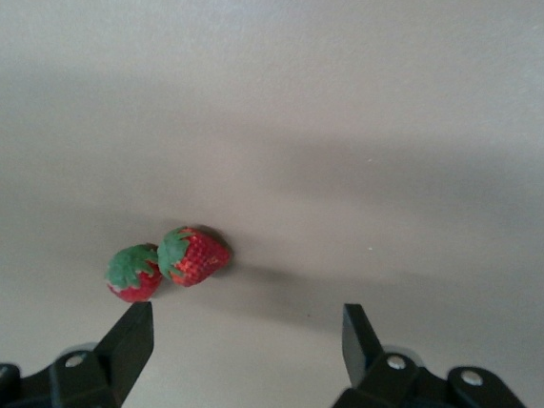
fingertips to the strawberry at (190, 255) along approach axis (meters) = 0.035
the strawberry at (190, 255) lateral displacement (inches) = 1.4 to the left
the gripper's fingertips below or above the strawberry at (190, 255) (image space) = below
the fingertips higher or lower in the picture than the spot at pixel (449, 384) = higher
